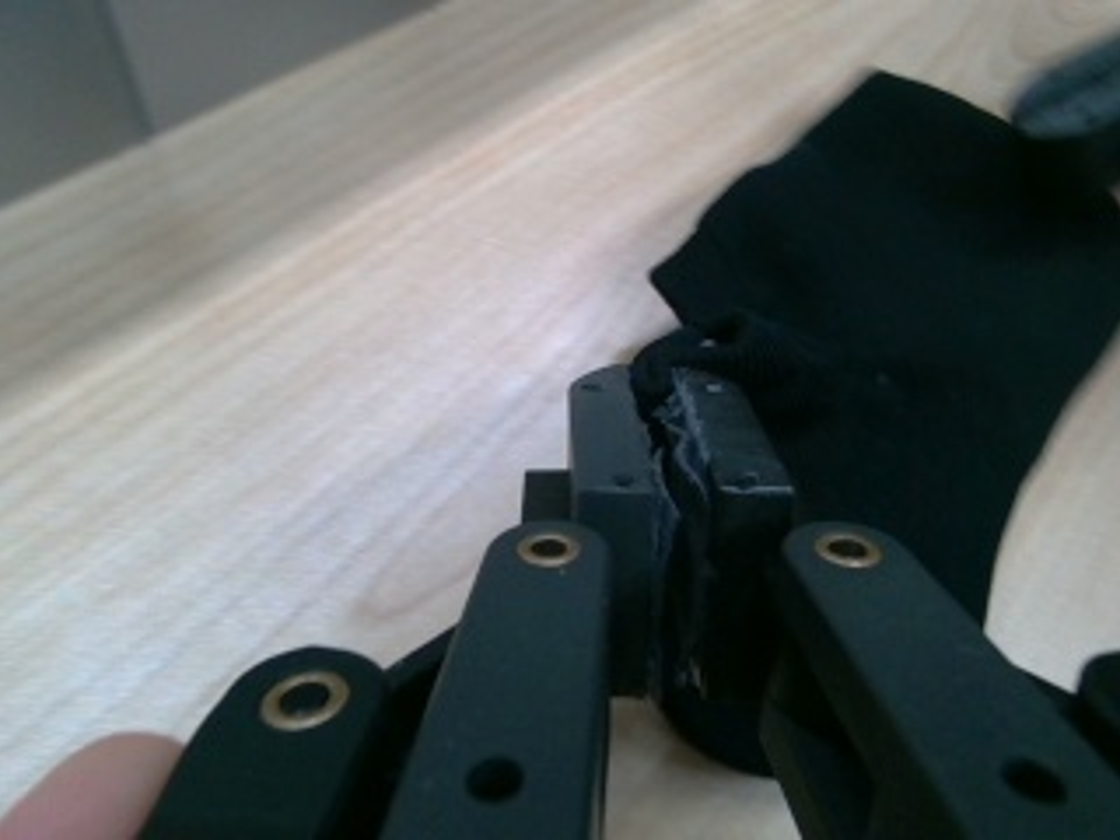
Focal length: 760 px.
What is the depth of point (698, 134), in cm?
17.6
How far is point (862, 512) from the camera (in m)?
0.127
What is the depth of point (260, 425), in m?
0.125
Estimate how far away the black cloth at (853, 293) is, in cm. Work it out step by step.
Physical span ≈ 8.4 cm
Edges: (709, 212), (1060, 409)
Apparent span = √((1060 - 709)² + (409 - 212)²) = 403 px
Depth = focal length · physical span / apparent span = 760 · 8.4 / 403 = 15.8 cm
